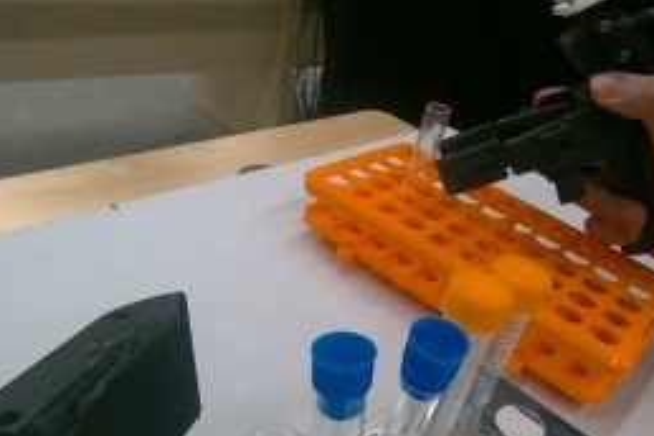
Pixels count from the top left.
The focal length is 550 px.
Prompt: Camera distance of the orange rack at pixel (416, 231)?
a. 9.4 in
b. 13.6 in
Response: b

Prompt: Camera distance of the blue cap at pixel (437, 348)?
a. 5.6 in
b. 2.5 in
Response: a

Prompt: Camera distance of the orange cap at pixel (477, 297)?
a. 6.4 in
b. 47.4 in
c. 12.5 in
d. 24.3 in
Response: a

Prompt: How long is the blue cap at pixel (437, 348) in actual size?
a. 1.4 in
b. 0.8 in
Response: b

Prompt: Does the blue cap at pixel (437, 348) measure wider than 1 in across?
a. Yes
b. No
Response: b

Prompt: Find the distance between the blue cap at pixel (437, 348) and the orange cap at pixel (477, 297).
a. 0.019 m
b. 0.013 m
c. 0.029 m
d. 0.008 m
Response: c

